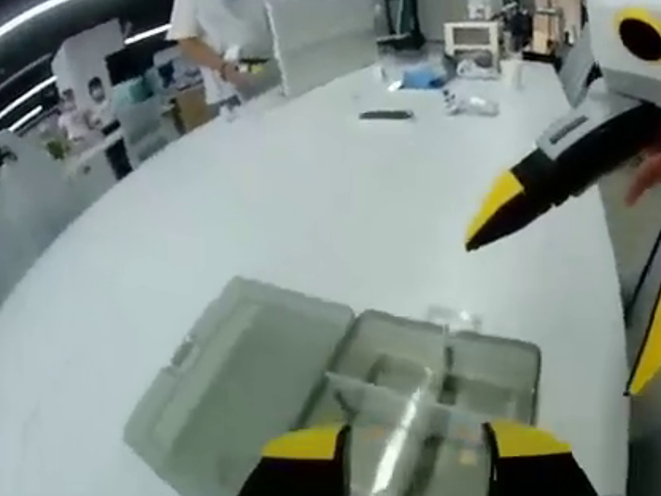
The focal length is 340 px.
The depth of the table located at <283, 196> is forty-eight centimetres.
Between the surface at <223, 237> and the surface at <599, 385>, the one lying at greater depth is the surface at <223, 237>.
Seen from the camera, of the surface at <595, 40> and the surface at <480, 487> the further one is the surface at <480, 487>.
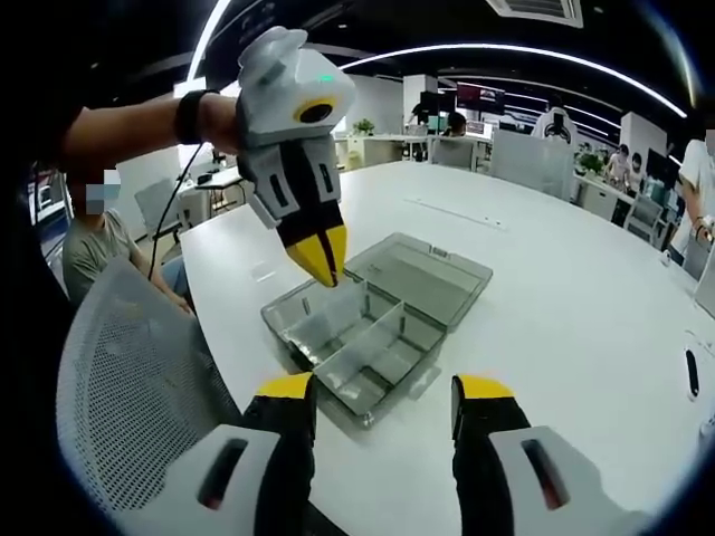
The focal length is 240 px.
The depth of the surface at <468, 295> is twenty-six centimetres.
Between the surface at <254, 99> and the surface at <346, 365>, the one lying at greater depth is the surface at <346, 365>.
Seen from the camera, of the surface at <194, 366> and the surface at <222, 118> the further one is the surface at <194, 366>.
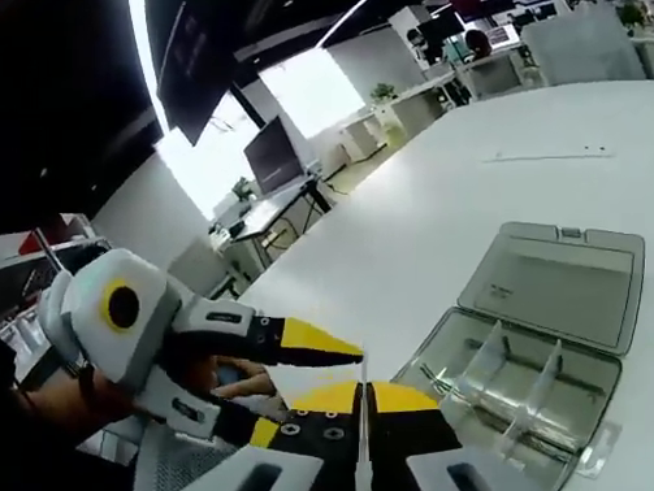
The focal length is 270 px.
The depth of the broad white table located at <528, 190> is thirty-four centimetres.
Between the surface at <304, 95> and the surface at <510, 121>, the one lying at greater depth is the surface at <304, 95>.
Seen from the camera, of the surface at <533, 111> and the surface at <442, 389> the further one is the surface at <533, 111>.
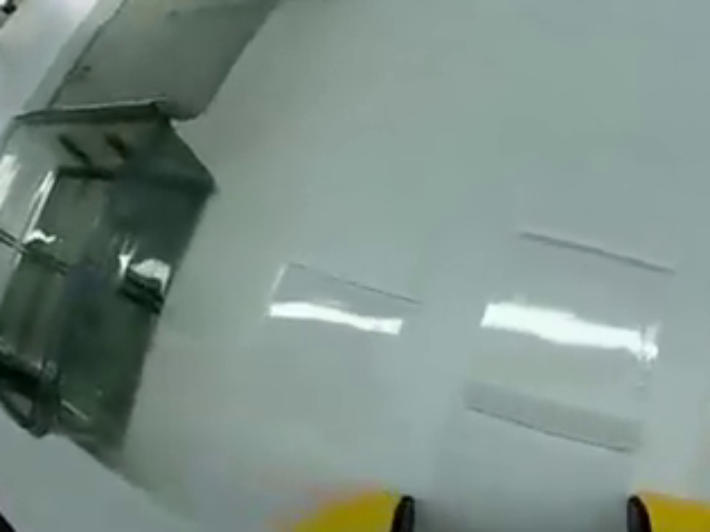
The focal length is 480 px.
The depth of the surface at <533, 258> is fourteen centimetres.
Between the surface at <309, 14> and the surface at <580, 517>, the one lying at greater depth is the surface at <309, 14>.
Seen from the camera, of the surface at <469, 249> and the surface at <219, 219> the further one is the surface at <219, 219>.
